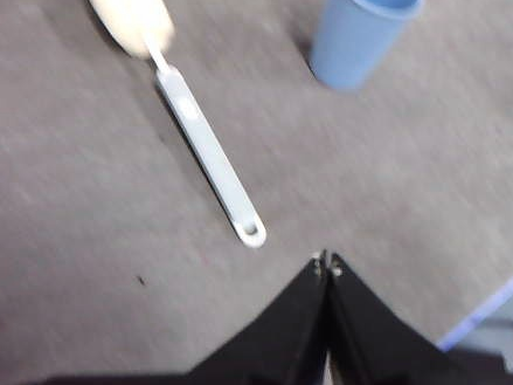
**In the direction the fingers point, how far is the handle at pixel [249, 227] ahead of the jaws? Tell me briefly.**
Approx. 0.232 m.

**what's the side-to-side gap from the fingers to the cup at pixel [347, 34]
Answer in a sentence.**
It's 0.018 m right.

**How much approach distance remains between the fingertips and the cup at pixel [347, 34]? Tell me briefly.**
About 0.355 m.

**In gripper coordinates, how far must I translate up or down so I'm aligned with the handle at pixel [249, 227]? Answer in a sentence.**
It's 0.107 m down.

